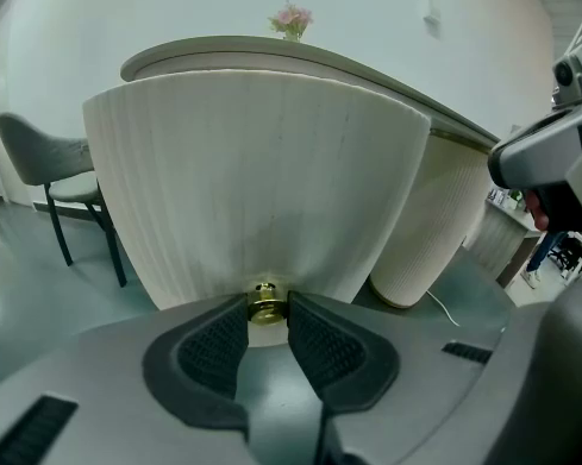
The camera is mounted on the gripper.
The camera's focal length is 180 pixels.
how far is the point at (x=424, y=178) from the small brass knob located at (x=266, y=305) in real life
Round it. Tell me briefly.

75 centimeters or so.

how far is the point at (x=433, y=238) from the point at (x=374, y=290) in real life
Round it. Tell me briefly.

39 centimeters or so.

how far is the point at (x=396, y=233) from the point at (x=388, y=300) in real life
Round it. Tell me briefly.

31 centimeters or so.

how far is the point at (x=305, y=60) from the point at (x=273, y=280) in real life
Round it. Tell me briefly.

21 centimeters or so.

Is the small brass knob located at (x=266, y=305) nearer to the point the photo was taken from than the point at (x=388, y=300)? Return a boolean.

true

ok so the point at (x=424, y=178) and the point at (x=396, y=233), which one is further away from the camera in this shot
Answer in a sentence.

The point at (x=396, y=233) is more distant.

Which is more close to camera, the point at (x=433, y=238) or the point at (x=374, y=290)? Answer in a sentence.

The nearer one is the point at (x=433, y=238).

